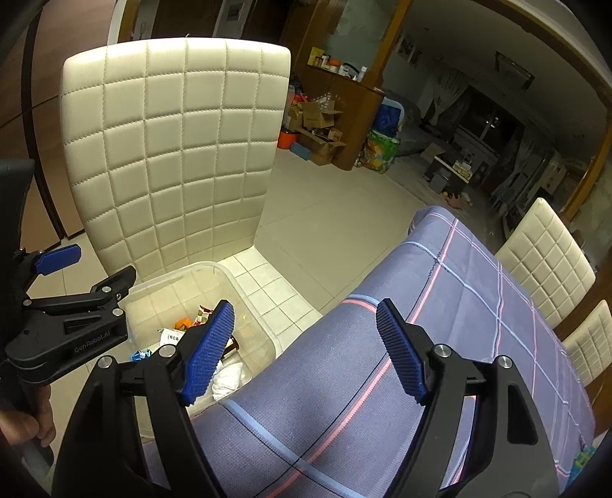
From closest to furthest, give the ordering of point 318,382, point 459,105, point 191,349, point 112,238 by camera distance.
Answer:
point 191,349 → point 318,382 → point 112,238 → point 459,105

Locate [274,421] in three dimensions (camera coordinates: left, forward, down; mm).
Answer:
(23, 136, 128)

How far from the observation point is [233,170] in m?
0.413

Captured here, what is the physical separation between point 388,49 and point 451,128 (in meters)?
4.104

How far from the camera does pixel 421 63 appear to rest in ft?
10.747

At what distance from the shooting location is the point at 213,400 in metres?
0.332

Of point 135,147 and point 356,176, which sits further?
point 356,176

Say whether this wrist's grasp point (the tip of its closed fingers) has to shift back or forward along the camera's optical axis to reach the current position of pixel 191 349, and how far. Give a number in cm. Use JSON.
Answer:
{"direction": "back", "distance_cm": 5.7}

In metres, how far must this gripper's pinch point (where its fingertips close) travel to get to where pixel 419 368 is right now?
0.077

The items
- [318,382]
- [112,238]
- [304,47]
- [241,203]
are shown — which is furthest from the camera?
[304,47]

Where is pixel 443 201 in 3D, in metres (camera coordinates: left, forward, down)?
(-1.794, 2.654, -0.574)

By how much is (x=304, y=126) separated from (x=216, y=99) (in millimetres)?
1935

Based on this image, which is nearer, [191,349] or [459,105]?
[191,349]

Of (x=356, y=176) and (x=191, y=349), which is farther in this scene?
(x=356, y=176)

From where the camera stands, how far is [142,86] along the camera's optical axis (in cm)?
20.4

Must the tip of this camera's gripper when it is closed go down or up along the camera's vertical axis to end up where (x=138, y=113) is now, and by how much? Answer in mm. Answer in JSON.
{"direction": "up", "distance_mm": 217}

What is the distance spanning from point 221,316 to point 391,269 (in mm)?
248

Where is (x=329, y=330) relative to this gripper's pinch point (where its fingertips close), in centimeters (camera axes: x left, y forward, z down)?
(-2.2, 8.5, 4.4)

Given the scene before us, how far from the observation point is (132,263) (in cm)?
36.4

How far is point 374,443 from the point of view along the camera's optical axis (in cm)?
13.6

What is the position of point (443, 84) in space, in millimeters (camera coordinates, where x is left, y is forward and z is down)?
(-3208, 3825, -3754)

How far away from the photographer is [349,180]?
212.2 centimetres

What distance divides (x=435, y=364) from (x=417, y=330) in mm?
19

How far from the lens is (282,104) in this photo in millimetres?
376

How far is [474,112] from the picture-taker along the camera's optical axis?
378.1 cm

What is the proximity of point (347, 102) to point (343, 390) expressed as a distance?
2236mm

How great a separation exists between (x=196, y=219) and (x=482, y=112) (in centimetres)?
617.5
